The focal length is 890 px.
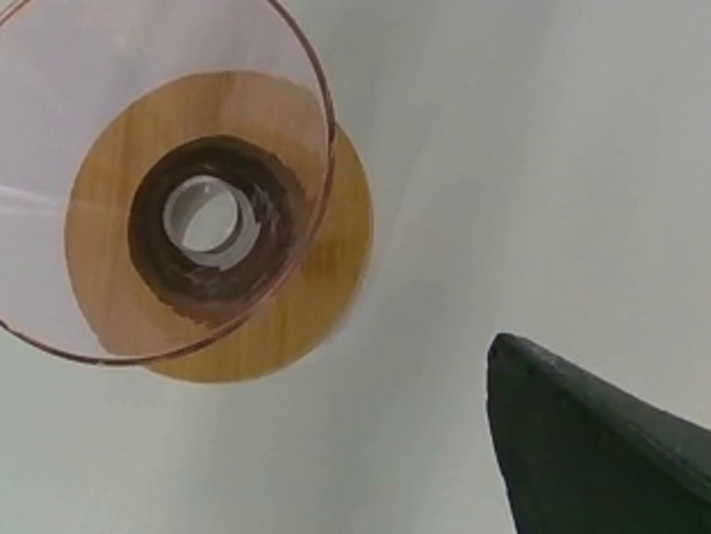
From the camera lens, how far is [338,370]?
0.460m

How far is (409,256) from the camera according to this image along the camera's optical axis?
18.29 inches

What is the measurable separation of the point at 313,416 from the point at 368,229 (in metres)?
0.162

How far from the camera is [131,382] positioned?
473mm

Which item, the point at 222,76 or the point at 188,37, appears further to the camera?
the point at 222,76

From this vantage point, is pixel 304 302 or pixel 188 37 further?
pixel 304 302

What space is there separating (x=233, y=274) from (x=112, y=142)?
75 mm

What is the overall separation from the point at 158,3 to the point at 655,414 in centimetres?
20.4

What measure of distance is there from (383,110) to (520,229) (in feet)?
0.310

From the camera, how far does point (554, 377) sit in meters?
0.125

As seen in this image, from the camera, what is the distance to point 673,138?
45.7cm

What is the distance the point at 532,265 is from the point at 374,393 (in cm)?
10.0

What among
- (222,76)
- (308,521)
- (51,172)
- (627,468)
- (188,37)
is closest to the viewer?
(627,468)

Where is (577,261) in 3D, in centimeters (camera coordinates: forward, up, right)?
(45.3, 0.3, 10.7)

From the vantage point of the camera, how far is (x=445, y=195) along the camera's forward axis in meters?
0.467

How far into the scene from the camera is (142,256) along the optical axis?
333mm

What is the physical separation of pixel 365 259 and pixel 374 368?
143mm

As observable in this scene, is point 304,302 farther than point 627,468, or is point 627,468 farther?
point 304,302

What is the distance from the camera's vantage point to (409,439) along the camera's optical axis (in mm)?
450

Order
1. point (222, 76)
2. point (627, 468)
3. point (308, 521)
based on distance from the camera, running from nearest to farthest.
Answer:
point (627, 468) → point (222, 76) → point (308, 521)

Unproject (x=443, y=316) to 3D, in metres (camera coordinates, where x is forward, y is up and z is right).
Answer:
(0.458, -0.024, 0.043)

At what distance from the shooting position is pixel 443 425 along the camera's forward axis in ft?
1.474

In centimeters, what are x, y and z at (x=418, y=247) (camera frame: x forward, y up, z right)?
(46.5, 1.0, 3.1)
